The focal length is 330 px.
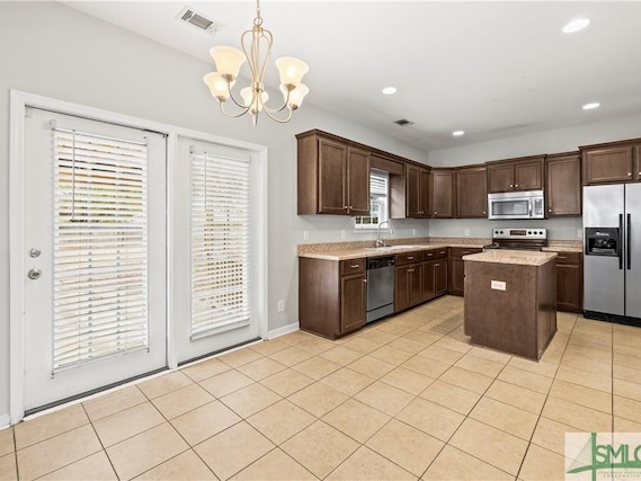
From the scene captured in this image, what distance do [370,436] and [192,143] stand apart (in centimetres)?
276

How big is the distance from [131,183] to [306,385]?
216 cm

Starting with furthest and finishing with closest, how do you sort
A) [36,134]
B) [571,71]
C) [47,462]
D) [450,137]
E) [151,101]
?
[450,137] > [571,71] > [151,101] > [36,134] > [47,462]

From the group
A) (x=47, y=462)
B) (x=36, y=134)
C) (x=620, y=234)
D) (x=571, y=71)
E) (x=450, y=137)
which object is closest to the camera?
(x=47, y=462)

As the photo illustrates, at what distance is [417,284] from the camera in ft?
16.3

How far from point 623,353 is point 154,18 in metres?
5.12

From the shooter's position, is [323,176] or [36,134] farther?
[323,176]

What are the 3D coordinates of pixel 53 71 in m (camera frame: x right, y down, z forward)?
(-1.85, -1.17, 2.26)

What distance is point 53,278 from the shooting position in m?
2.30

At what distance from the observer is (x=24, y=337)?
2.19 meters

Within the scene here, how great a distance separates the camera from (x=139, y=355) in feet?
8.98

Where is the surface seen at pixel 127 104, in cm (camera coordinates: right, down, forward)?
(-153, -109, 260)

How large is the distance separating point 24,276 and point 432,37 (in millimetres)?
3542

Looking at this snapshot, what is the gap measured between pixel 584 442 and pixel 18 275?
3.63 m

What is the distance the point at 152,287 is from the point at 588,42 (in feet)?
14.0

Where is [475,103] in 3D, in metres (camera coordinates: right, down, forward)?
(1.98, -1.75, 4.16)

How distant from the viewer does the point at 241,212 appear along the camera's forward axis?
3422mm

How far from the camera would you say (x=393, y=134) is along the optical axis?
18.3ft

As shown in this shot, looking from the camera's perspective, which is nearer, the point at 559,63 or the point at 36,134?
the point at 36,134

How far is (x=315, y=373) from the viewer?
2.81 metres

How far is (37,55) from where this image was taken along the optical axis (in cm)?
220

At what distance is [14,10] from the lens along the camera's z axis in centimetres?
211

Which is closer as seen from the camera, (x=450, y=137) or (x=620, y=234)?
(x=620, y=234)
